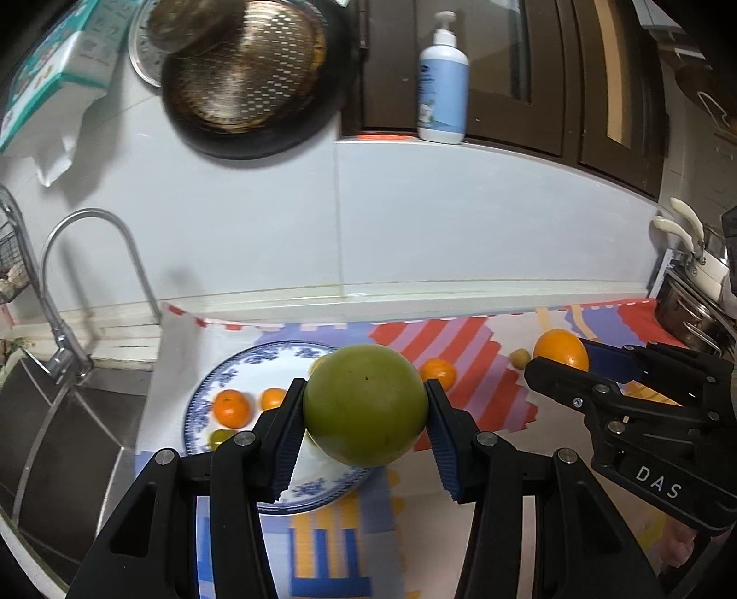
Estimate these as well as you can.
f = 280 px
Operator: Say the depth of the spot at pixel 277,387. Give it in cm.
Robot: Approximately 30.5 cm
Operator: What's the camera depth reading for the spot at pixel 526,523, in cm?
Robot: Approximately 16.8 cm
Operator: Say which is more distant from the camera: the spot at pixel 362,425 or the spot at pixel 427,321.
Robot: The spot at pixel 427,321
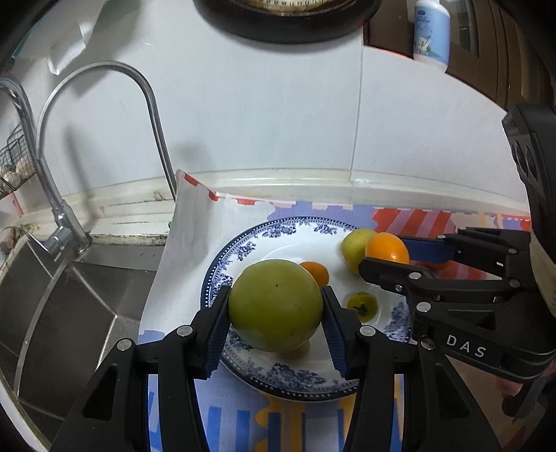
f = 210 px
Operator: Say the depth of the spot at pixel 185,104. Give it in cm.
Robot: Approximately 22.8 cm
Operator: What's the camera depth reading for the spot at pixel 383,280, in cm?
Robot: Approximately 12.1 cm
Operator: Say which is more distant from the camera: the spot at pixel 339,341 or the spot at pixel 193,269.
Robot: The spot at pixel 193,269
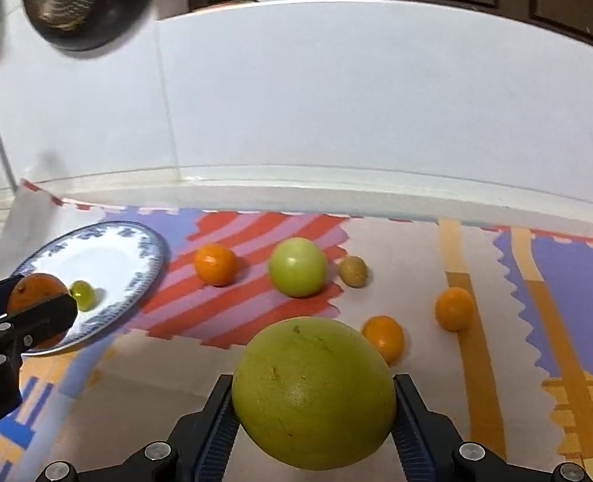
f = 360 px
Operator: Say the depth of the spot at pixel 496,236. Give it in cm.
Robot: Approximately 35.5 cm
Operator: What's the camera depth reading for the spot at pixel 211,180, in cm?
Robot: Approximately 42.4 cm
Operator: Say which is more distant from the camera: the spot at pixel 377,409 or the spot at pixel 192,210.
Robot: The spot at pixel 192,210
